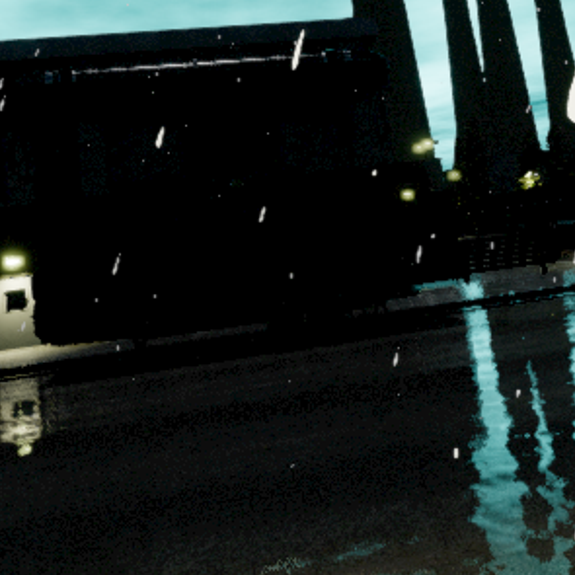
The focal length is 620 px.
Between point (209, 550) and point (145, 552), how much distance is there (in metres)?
0.65

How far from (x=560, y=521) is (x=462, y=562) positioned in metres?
1.08

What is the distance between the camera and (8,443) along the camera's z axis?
11362 mm

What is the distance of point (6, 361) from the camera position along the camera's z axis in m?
19.7

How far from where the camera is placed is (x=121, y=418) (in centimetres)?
1201

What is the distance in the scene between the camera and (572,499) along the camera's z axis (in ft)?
20.9

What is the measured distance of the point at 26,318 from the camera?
22842 mm

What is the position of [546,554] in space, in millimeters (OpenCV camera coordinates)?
(2108, 2065, 5508)

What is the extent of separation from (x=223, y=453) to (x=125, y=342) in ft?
39.8

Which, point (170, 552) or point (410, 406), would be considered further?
point (410, 406)

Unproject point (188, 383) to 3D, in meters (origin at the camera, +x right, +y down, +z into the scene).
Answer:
(-2.12, 1.88, 14.31)

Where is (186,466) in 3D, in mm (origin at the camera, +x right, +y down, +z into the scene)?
(-1301, 2210, 8893)

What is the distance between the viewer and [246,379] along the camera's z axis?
45.5ft

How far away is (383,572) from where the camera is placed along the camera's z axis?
5.63 metres

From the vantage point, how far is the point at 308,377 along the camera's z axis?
13235 millimetres

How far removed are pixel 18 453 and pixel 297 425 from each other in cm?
443

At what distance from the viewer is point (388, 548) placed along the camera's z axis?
19.7 feet

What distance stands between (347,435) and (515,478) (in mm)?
2685

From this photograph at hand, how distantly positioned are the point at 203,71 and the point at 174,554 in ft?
58.8
